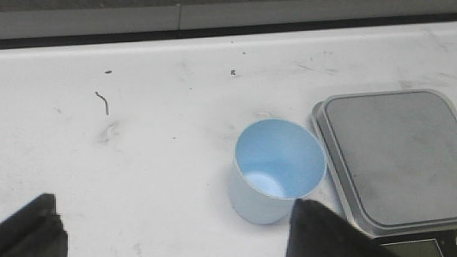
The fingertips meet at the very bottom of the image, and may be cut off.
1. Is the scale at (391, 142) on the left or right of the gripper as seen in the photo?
right
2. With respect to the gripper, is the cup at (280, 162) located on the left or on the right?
right
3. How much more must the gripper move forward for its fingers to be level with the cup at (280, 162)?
about 26.5 cm
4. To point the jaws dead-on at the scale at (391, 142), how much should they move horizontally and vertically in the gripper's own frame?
right 20.5 cm / down 8.1 cm
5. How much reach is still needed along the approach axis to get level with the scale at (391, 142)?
about 28.0 cm
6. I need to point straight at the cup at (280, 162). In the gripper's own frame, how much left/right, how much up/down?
right 9.6 cm / down 9.5 cm
